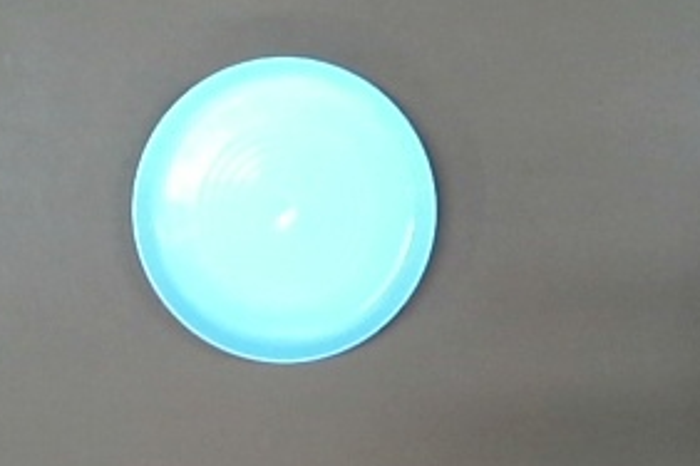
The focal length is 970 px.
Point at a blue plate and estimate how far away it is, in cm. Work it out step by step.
Position in the image: (284, 206)
Edge pixels: (132, 210), (438, 210)
Size in pixels = 438 - 132 = 306 px
Physical size ≈ 18.7 cm
Distance = focal length · physical size / size in pixels = 970 · 18.7 / 306 = 59.3 cm
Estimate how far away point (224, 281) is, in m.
0.605
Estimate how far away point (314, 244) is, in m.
0.600
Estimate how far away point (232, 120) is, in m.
0.592
